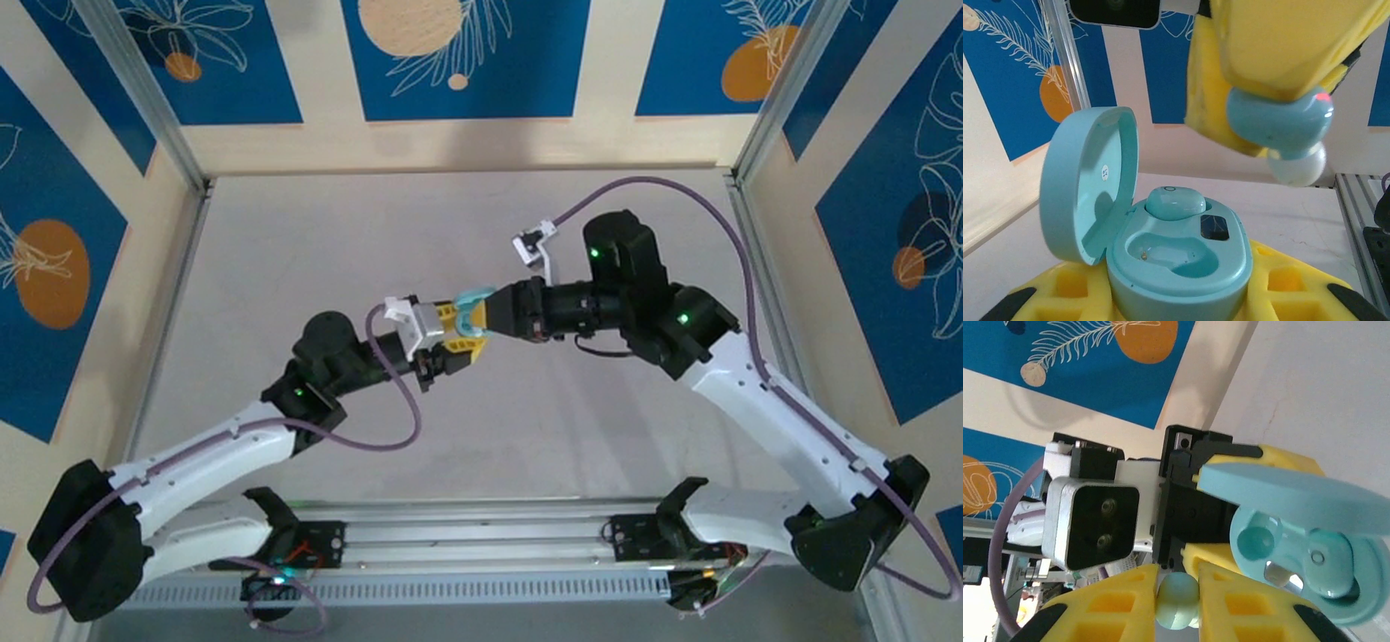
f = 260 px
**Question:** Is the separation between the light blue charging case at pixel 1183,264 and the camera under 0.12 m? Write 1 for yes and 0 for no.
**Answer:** 1

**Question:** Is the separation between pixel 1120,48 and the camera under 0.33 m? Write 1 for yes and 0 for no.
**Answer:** 0

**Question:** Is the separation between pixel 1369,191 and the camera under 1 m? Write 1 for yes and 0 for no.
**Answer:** 1

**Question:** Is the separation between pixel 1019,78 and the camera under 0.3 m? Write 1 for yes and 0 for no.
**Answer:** 0

